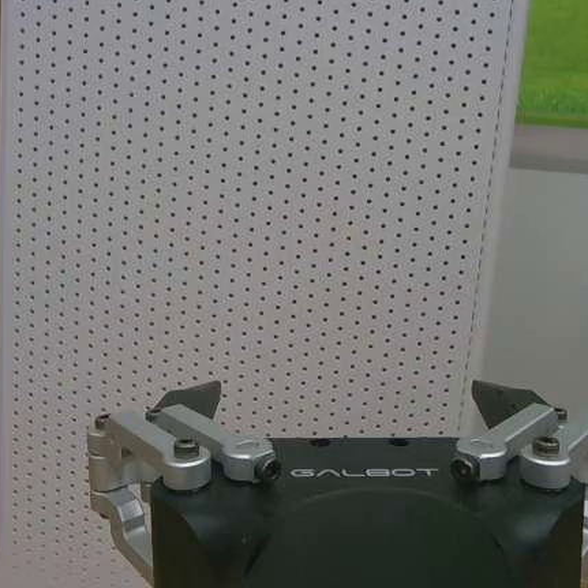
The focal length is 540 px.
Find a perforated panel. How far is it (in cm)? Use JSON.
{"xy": [248, 205], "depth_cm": 55.6}
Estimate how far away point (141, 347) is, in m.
0.585
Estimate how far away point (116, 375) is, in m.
0.591
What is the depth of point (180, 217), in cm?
56.3
